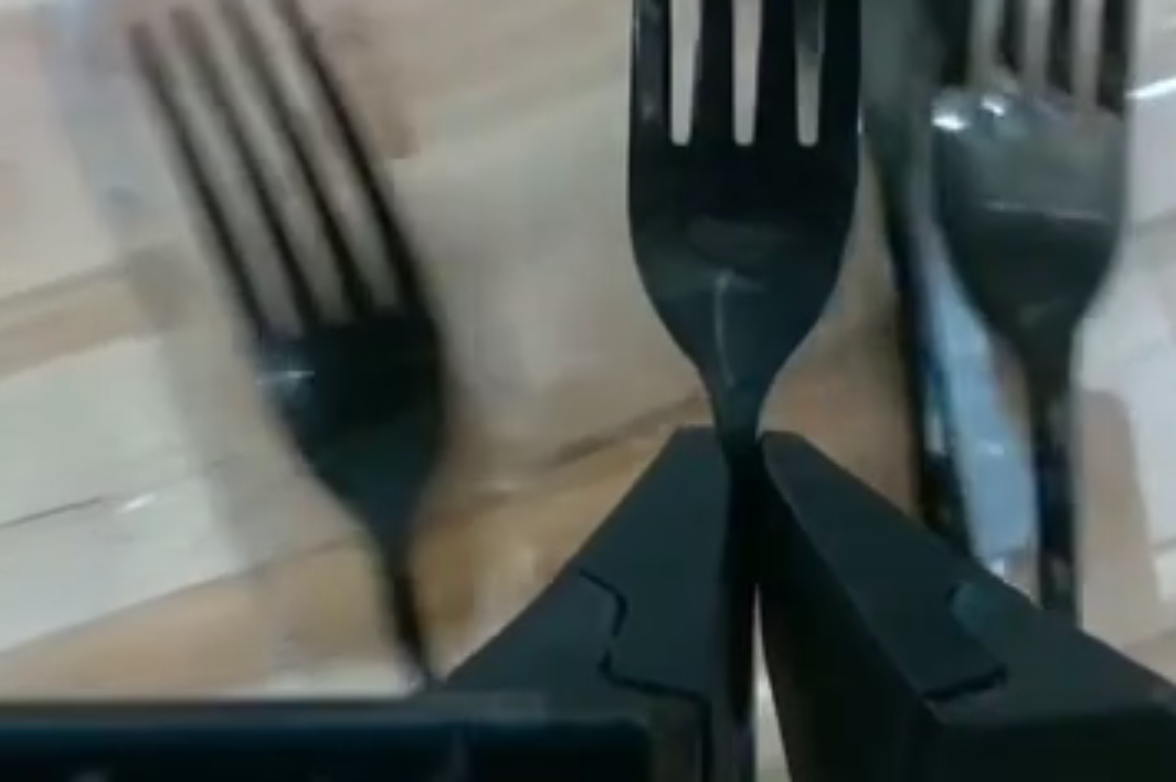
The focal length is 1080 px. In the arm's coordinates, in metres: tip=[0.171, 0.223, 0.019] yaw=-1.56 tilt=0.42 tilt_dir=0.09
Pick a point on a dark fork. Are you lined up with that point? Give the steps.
Dark fork: pixel (349, 359)
Spot straight below the gripper: (730, 453)
Error right in the picture ≈ -0.048 m
Error up in the picture ≈ 0.013 m
Picture right, in the arm's axes = (cos(yaw), sin(yaw)) = (cos(-1.56), sin(-1.56)) = (0.011, -1.000)
Picture up, in the arm's axes = (-sin(yaw), cos(yaw)) = (1.000, 0.011)
Move = error right × picture right + error up × picture up = -0.048 × (0.011, -1.000) + 0.013 × (1.000, 0.011) = (0.012, 0.048) m
Target = tip + move = (0.171, 0.223) + (0.012, 0.048) = (0.183, 0.271) m
Distance to move = √(0.012² + 0.048²) = 0.049 m
Lined up (within 0.02 m)? 0.049 ≥ 0.02, so no
